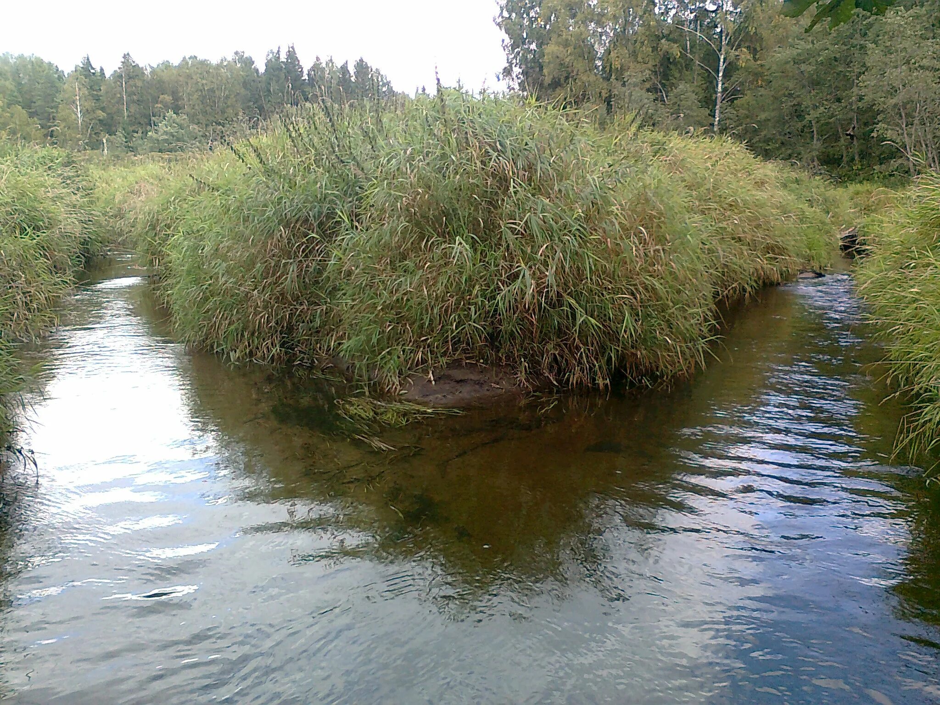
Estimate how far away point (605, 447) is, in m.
5.066
